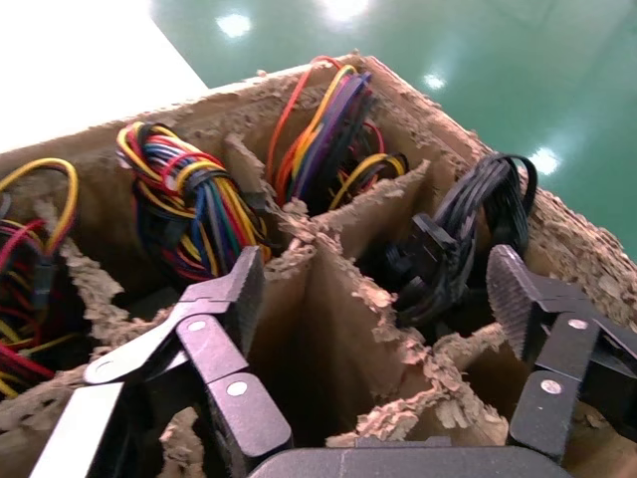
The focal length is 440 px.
- viewer distance to the cardboard box @ column 608, row 300: 7.9 inches
- the surface at column 53, row 159 z distance from camera: 7.8 inches
- camera range to the surface at column 374, row 217: 9.4 inches
- the cardboard box @ column 608, row 300 / the surface at column 374, row 217 distance: 4.9 inches
- front-most of the surface at column 325, row 193, the surface at column 106, row 337: the surface at column 106, row 337
